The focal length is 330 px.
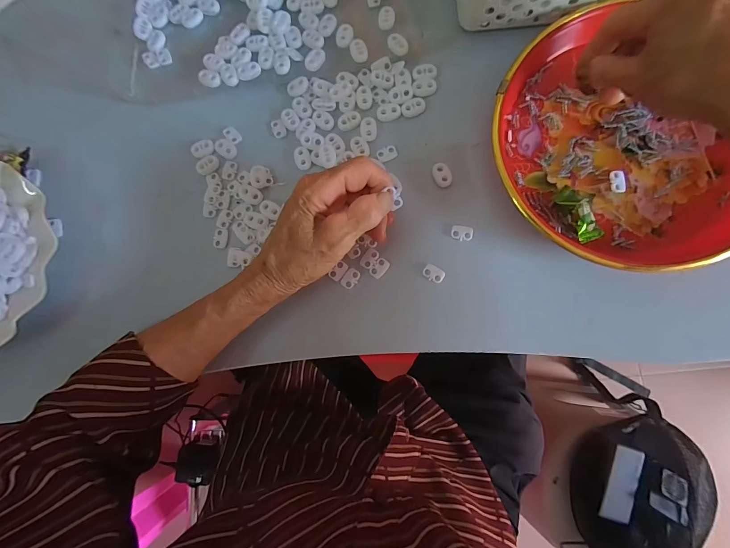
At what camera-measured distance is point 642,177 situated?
27.4cm

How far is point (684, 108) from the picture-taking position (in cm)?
19.3

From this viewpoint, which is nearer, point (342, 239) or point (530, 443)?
point (342, 239)

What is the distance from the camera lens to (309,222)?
0.742ft

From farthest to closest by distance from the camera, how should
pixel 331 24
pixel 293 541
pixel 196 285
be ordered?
pixel 196 285
pixel 331 24
pixel 293 541

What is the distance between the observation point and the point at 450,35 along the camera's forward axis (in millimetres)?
309

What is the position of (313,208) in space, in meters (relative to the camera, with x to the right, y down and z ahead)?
(-0.035, -0.045, 0.228)

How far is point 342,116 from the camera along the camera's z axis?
0.308 metres

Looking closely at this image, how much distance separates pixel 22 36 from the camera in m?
0.334

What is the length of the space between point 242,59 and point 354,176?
0.188m

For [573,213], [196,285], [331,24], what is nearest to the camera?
[573,213]

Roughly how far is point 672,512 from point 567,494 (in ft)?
0.486

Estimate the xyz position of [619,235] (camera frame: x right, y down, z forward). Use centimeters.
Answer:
(20.7, -3.1, 26.9)

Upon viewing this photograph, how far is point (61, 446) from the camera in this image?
0.748 feet

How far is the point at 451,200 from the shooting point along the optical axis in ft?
0.963

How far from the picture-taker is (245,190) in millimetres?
303

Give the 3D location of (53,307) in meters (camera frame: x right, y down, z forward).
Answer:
(-0.286, 0.031, 0.304)

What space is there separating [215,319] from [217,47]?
0.857 feet

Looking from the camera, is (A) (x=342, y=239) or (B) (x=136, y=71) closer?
(A) (x=342, y=239)

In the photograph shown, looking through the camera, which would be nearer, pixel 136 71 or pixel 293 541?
pixel 293 541

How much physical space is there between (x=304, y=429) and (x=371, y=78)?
14.82 inches

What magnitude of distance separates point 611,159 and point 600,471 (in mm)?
579

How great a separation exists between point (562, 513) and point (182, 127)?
851 millimetres
